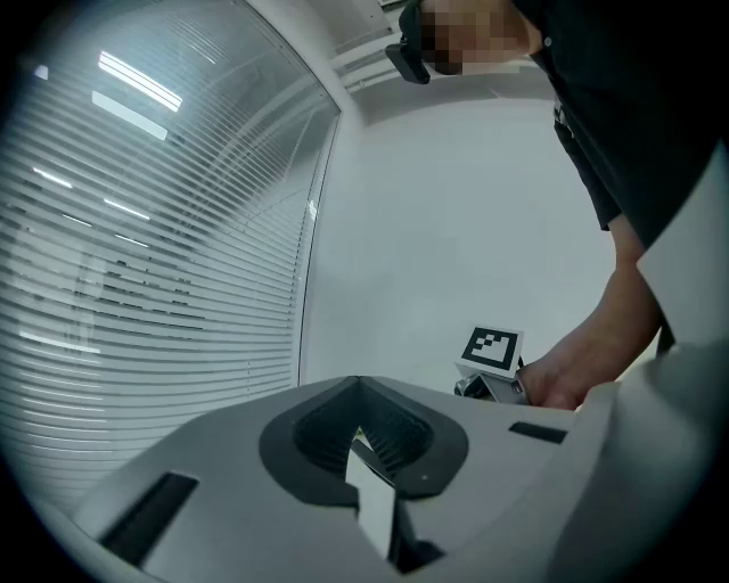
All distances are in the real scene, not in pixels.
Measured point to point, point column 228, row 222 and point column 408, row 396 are 0.493 metres apart.
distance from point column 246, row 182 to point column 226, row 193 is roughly 0.071 metres
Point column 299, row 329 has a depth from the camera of 0.555 metres.
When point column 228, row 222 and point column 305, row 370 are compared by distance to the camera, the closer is point column 228, row 222.
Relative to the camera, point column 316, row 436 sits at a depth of 0.065 metres.
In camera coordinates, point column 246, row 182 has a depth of 0.366 metres.
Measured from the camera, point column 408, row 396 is 0.076 metres away.
